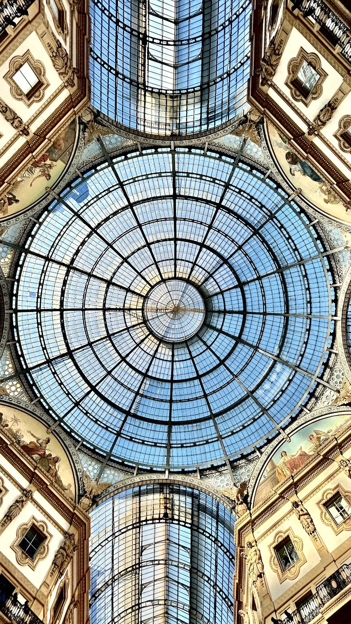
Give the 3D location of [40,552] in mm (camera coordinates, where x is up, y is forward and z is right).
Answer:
(-9910, 19453, -5566)

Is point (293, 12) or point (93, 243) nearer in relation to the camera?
point (293, 12)

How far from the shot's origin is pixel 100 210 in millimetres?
26297

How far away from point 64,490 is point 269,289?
606 inches

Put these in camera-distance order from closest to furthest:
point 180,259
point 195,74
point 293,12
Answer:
1. point 293,12
2. point 195,74
3. point 180,259

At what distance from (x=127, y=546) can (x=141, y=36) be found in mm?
28931

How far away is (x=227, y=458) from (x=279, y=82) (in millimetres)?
19448

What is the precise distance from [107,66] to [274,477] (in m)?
22.3

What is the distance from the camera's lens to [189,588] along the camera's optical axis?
3098 cm

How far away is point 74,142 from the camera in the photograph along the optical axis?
22.6m

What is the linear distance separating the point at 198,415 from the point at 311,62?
66.3 ft

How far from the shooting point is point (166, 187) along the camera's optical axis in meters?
26.8

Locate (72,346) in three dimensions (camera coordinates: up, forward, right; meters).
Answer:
(-2.04, 27.70, -6.04)

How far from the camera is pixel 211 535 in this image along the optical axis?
27.7m

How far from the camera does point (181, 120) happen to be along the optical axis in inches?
986

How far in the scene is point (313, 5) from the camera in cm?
1534

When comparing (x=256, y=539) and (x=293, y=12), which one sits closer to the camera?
(x=293, y=12)

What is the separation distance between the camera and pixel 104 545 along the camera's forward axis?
27031 millimetres

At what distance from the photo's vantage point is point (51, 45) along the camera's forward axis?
17.2 metres

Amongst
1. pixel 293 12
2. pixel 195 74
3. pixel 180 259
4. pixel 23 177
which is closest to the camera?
pixel 293 12

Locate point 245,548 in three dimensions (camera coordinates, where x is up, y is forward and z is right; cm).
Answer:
(-1123, 2242, 335)

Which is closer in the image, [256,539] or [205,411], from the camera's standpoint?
[256,539]

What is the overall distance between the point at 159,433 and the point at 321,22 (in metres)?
22.7
